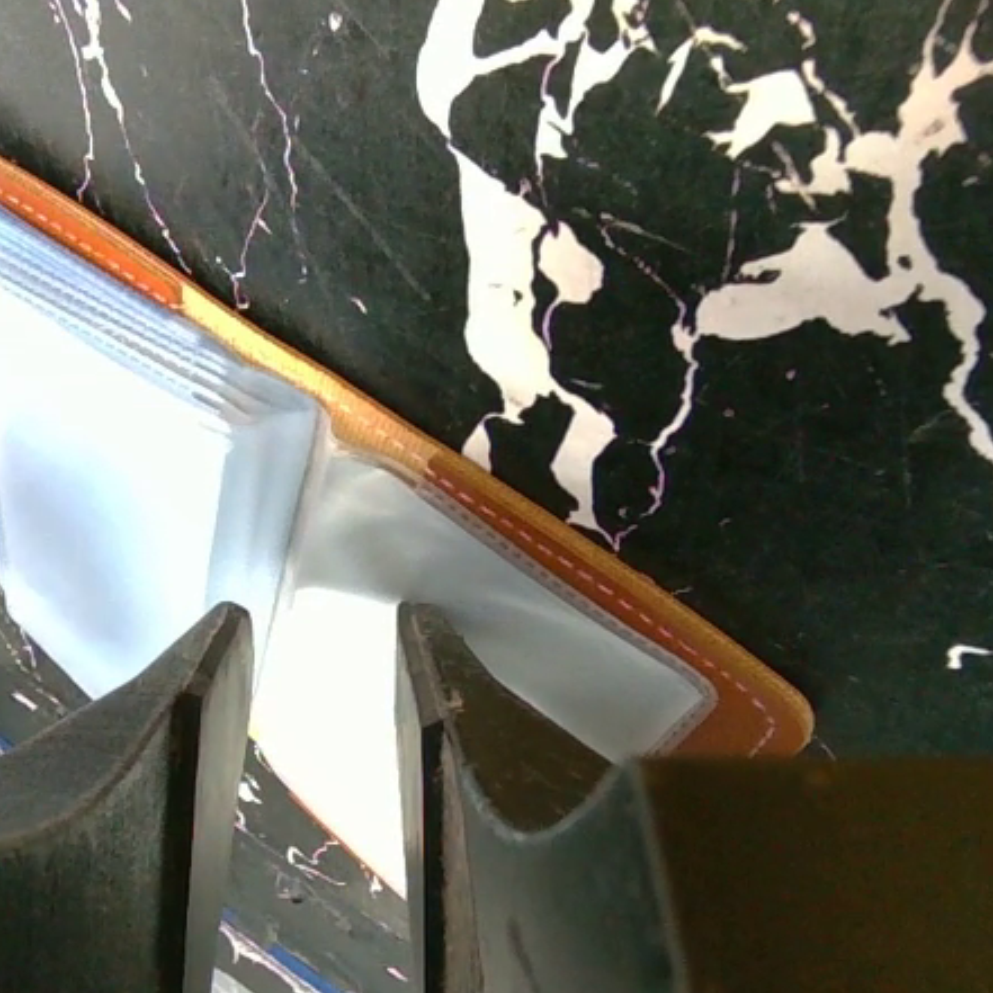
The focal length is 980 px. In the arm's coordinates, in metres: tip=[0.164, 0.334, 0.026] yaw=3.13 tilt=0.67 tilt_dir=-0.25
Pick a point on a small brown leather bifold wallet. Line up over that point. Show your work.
Small brown leather bifold wallet: pixel (185, 476)
Where the gripper would land: (348, 593)
Offset right in the image ≈ -0.022 m
Offset up in the image ≈ 0.020 m
Image right, in the arm's axes = (cos(yaw), sin(yaw)) = (cos(3.13), sin(3.13)) = (-1.000, 0.012)
Image up, in the arm's axes = (-sin(yaw), cos(yaw)) = (-0.012, -1.000)
Move = offset right × image right + offset up × image up = -0.022 × (-1.000, 0.012) + 0.020 × (-0.012, -1.000) = (0.022, -0.020) m
New position = tip + move = (0.164, 0.334) + (0.022, -0.020) = (0.186, 0.314) m
Length of the move = √(0.022² + (-0.020)²) = 0.030 m
Lined up to begin with (within 0.02 m)? 0.030 ≥ 0.02, so no
